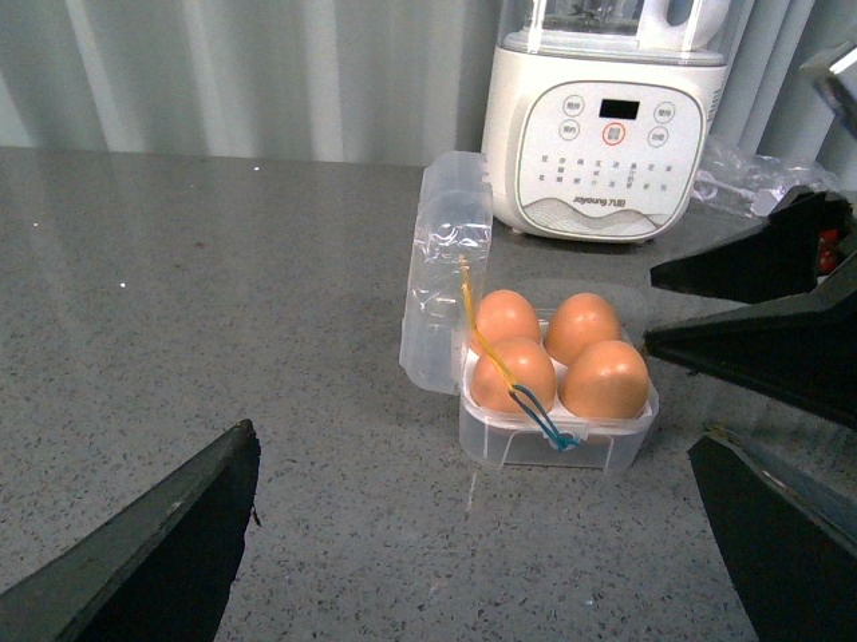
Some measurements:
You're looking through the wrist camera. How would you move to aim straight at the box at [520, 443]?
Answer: right: 3.7 centimetres; down: 11.4 centimetres
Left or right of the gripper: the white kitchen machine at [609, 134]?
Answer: right
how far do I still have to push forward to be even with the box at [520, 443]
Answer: 12.6 centimetres
